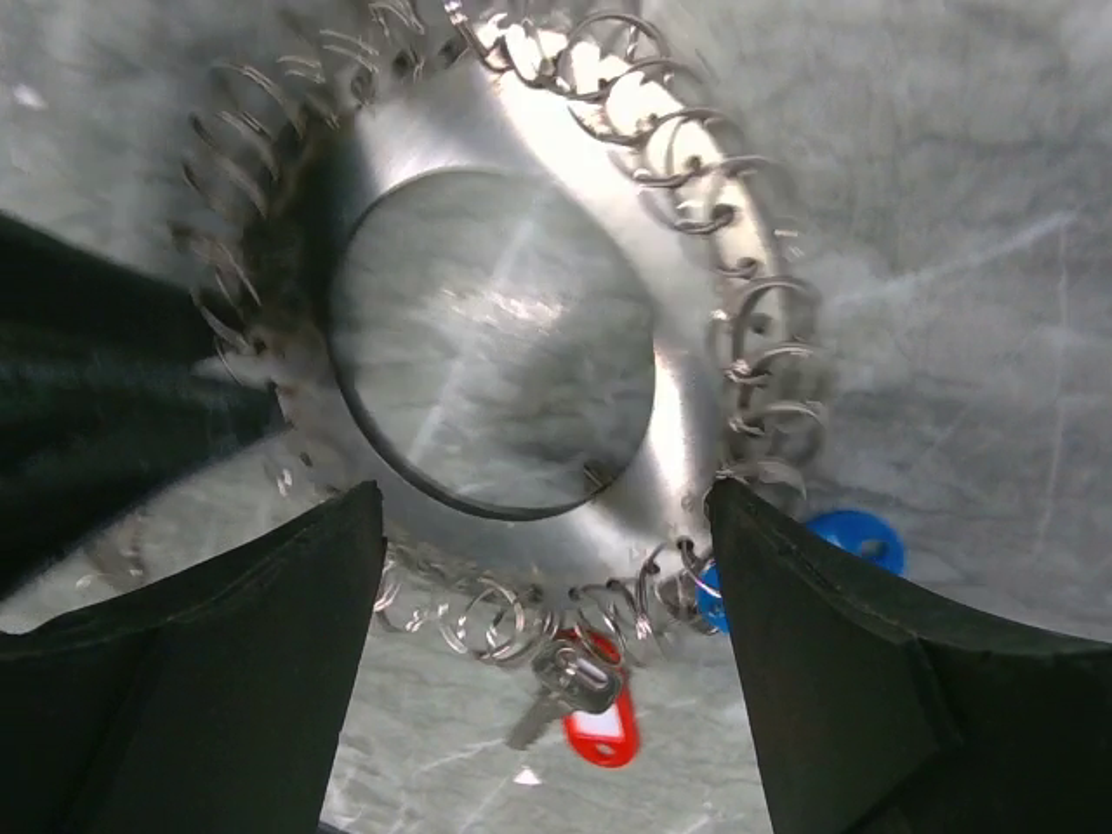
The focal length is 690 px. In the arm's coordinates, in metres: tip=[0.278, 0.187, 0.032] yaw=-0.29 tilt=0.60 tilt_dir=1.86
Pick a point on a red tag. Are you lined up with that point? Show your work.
Red tag: at (608, 739)
Spot straight below the gripper: (579, 457)
Error right in the image ≈ 0.009 m
Error up in the image ≈ -0.090 m
Image right, in the arm's axes = (cos(yaw), sin(yaw)) = (cos(-0.29), sin(-0.29)) = (0.958, -0.286)
Image up, in the arm's axes = (-sin(yaw), cos(yaw)) = (0.286, 0.958)
Move = error right · image right + error up · image up = 0.009 · (0.958, -0.286) + (-0.090) · (0.286, 0.958) = (-0.017, -0.089) m
New position = tip + move = (0.278, 0.187) + (-0.017, -0.089) = (0.261, 0.098) m
Distance to move = √((-0.017)² + (-0.089)²) = 0.091 m
Lined up (within 0.02 m)? 0.091 ≥ 0.02, so no
